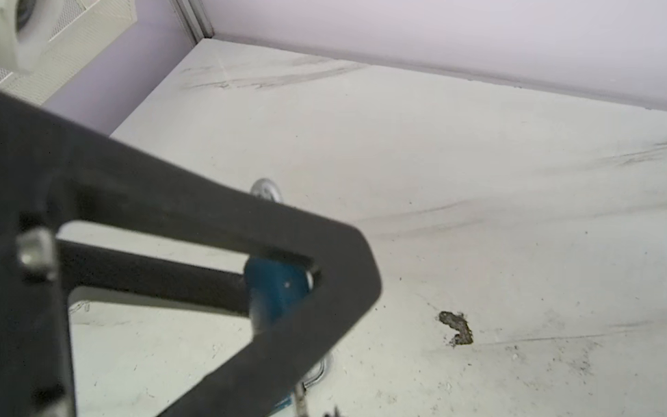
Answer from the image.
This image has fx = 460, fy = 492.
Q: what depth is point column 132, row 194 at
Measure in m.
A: It's about 0.069 m away.
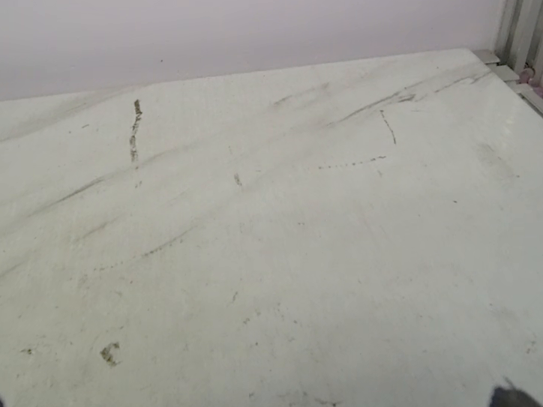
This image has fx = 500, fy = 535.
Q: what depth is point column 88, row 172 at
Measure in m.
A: It's about 0.314 m away.
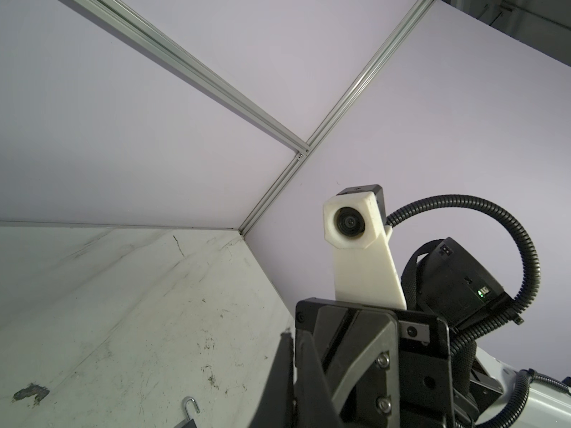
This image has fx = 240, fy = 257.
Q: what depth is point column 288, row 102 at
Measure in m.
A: It's about 0.648 m away.
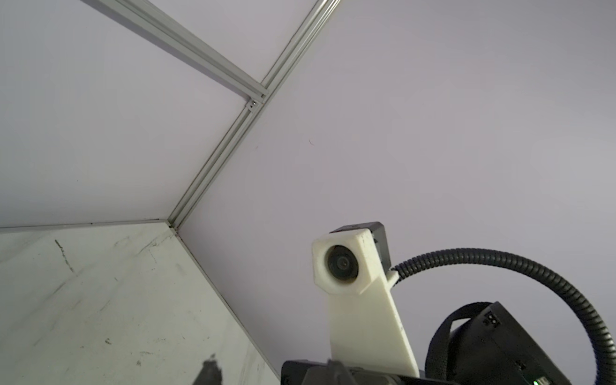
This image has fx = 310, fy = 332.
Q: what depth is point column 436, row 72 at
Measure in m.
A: It's about 0.640 m away.
